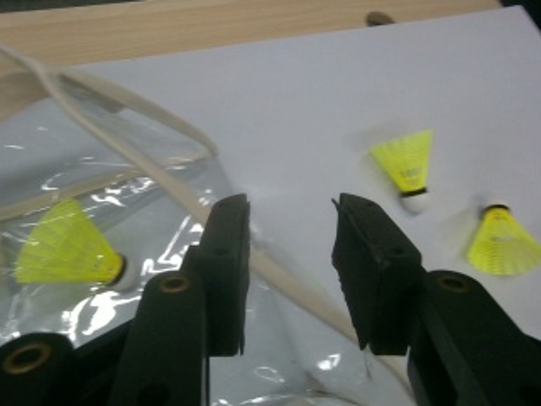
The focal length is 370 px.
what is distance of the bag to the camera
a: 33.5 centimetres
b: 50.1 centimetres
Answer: a
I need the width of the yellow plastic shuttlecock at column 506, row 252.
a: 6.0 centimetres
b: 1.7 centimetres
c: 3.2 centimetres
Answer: a
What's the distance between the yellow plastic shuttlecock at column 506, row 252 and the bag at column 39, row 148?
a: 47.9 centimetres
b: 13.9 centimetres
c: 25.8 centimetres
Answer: a
